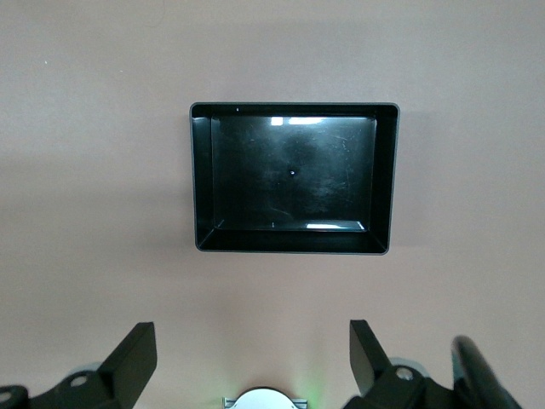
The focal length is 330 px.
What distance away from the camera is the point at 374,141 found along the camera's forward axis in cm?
60.6

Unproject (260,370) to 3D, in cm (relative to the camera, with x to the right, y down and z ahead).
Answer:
(-3.2, 36.1, 72.0)

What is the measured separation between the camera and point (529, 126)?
0.584 metres

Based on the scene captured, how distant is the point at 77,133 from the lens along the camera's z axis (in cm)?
63.2

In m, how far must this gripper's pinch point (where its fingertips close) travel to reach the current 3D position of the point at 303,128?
0.493

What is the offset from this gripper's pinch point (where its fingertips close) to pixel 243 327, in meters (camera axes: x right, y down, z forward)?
(-0.056, 0.200, 0.537)

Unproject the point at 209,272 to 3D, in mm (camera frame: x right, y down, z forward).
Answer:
(-133, 137, 679)

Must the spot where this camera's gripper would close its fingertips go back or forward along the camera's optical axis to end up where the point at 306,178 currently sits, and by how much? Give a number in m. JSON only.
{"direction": "forward", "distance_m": 0.465}

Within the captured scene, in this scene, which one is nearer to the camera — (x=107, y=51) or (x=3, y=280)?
(x=107, y=51)

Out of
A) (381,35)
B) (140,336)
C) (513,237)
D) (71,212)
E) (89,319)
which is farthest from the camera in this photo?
(89,319)

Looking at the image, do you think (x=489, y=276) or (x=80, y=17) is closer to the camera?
(x=80, y=17)

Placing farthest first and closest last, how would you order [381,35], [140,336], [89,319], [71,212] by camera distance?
[89,319], [71,212], [381,35], [140,336]

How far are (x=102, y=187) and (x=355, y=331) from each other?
643mm

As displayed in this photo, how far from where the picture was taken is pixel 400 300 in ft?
2.190

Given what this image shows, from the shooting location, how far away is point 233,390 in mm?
735

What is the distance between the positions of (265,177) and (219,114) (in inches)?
5.64

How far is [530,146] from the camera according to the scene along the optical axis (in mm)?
591

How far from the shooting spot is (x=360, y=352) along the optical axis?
128 millimetres

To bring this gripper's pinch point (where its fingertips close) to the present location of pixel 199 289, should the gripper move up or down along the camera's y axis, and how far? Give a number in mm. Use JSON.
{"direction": "down", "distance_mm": 115}

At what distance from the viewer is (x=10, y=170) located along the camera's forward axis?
65.6 cm

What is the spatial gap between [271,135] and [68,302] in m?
0.567

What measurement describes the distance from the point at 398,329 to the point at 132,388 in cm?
66.4

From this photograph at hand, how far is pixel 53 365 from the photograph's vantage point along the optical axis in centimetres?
74.8

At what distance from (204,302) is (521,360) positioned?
67.1 cm

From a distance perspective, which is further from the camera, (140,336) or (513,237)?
(513,237)

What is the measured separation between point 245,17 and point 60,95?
37.8 centimetres

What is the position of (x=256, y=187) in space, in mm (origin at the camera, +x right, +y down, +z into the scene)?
(-35, -35, 638)
